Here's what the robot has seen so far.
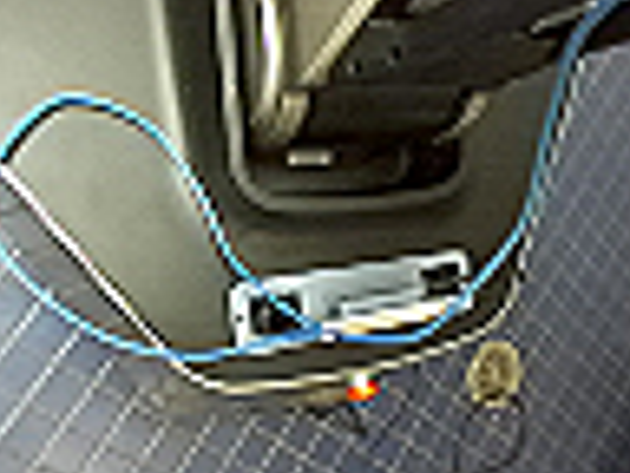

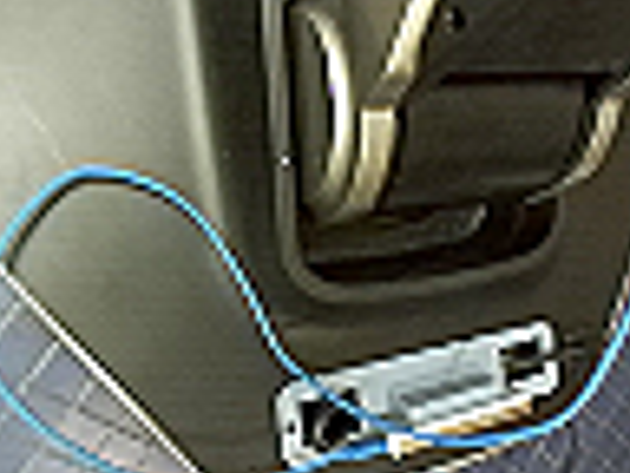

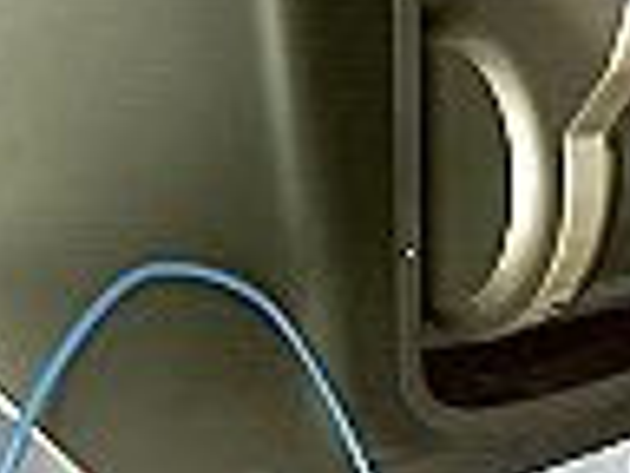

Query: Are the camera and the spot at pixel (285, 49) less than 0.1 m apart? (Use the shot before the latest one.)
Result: No
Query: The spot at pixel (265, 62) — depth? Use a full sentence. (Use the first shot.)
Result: In camera coordinates, the spot at pixel (265, 62) has a depth of 0.376 m.
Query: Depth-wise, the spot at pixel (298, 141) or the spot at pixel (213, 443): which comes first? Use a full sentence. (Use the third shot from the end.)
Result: Of the spot at pixel (213, 443) and the spot at pixel (298, 141), the one nearer the lens is the spot at pixel (298, 141).
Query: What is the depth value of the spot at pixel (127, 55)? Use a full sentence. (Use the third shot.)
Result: The spot at pixel (127, 55) appears at a camera distance of 0.216 m.
